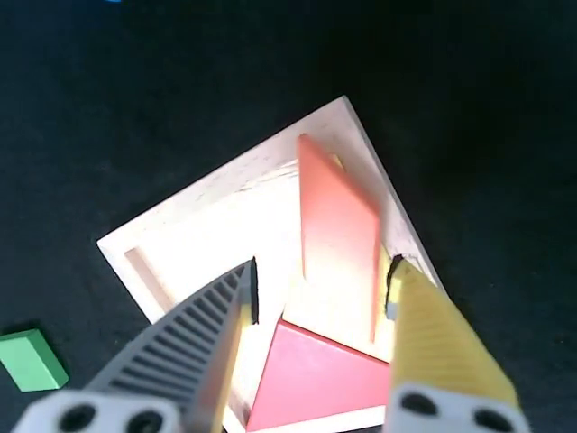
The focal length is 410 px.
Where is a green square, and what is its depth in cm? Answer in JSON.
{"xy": [32, 358], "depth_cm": 23.4}
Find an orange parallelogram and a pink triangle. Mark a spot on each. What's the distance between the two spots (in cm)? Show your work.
Orange parallelogram: pixel (338, 225), depth ≈ 13.6 cm
Pink triangle: pixel (316, 379), depth ≈ 17.5 cm
Gap across the image ≈ 6.7 cm
Depth gap = 17.5 − 13.6 = 3.9 cm
Total distance = √(gap across the image² + depth gap²) = √(6.7² + 3.9²) = 7.8 cm
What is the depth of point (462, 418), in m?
0.071
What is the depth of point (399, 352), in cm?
9.0
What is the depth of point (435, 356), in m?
0.088
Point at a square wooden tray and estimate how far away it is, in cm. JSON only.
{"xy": [217, 184], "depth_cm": 15.7}
